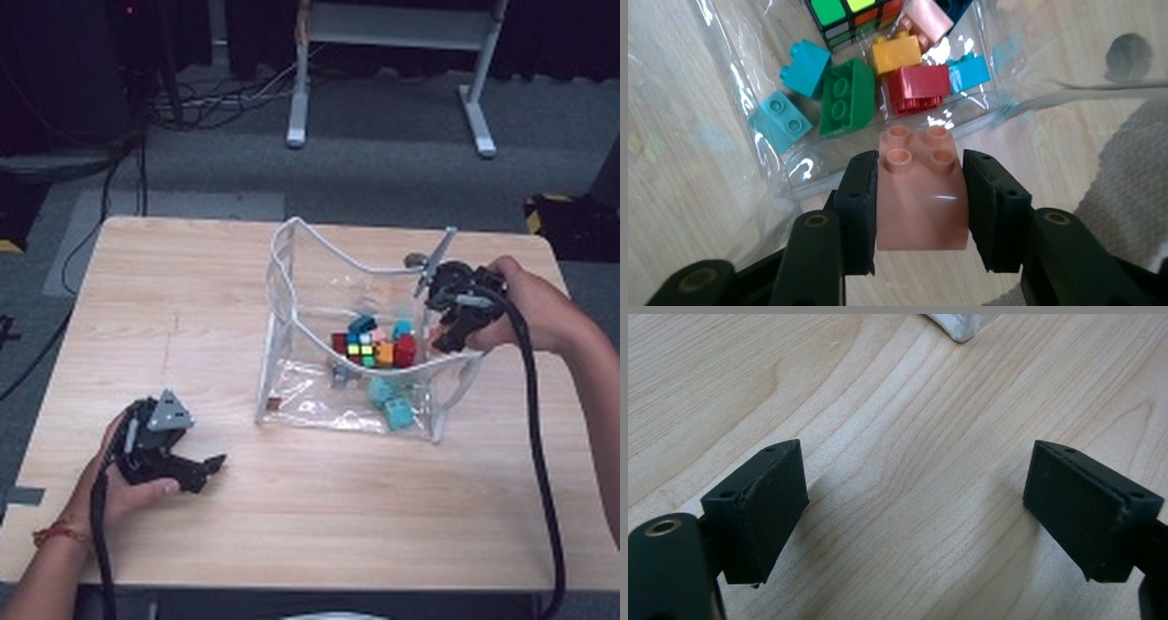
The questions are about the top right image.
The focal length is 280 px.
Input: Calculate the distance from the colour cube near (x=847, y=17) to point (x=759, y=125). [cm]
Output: Roughly 9.2 centimetres in a straight line.
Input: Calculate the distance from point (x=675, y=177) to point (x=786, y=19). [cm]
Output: Roughly 13.8 centimetres in a straight line.
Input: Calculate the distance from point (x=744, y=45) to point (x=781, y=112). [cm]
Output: Roughly 6.2 centimetres in a straight line.
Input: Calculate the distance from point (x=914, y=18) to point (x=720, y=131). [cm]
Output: Roughly 15.7 centimetres in a straight line.
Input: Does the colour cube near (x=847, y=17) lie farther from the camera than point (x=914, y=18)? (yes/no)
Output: no
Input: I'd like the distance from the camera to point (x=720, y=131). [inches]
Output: Maybe 7.8 inches.
